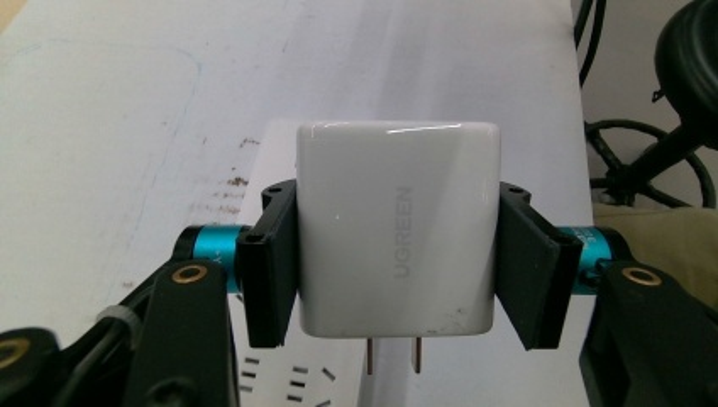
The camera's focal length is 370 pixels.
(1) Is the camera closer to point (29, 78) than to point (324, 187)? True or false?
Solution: false
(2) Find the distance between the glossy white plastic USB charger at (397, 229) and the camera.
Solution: 9.1 cm
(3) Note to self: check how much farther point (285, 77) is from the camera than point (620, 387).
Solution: 23.2 cm
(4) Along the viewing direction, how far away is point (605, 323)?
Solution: 6.8 cm
